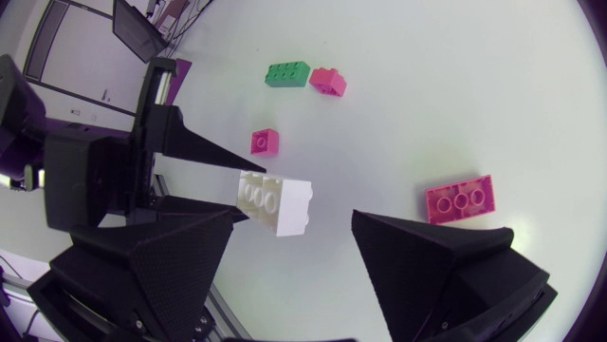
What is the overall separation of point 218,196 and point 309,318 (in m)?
0.24

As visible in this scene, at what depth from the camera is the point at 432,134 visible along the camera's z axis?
178mm

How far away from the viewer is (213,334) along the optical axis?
24.3 centimetres

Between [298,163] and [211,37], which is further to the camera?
[211,37]

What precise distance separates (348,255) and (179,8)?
240.2 centimetres

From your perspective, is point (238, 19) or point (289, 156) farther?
point (238, 19)

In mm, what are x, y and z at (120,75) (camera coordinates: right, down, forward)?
(-1935, -936, 1672)

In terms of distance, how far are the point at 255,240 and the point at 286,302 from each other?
0.10m

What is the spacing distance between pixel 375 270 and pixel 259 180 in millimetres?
90

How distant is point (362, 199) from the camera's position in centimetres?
20.8

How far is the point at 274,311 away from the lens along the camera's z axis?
0.776ft

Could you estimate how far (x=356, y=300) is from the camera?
0.606 ft

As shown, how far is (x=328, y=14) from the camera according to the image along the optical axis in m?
0.28

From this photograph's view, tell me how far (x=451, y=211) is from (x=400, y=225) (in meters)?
0.11

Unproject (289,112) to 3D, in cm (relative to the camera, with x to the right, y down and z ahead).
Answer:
(-0.8, -6.4, 28.8)

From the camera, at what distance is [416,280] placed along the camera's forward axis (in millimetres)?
57

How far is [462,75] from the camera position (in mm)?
162

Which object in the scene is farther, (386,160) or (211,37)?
(211,37)

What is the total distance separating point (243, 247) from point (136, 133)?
23.4 centimetres

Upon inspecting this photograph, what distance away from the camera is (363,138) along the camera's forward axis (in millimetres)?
220

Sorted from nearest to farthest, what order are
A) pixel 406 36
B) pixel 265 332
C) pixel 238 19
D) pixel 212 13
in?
pixel 406 36
pixel 265 332
pixel 238 19
pixel 212 13

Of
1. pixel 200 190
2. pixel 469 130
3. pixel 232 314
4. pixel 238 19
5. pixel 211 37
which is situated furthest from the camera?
pixel 211 37

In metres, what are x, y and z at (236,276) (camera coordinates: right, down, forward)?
(-0.090, 0.177, 0.286)
